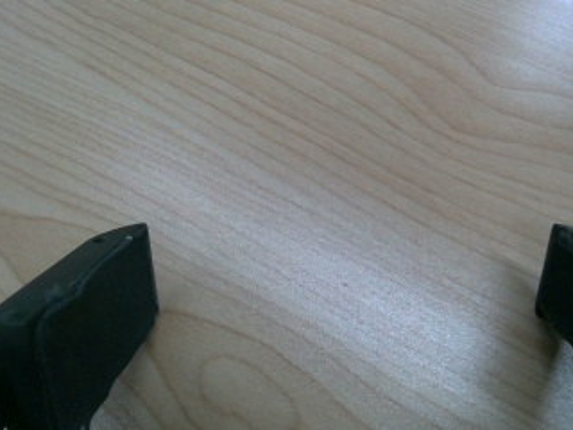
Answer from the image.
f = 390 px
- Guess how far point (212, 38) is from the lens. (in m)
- 0.140 metres.
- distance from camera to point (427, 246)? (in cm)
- 10.1 centimetres.
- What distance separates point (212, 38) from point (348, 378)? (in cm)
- 12.0 centimetres.
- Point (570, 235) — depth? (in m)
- 0.072 metres.
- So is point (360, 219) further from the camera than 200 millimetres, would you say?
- No.
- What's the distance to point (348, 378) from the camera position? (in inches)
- 3.5 inches.
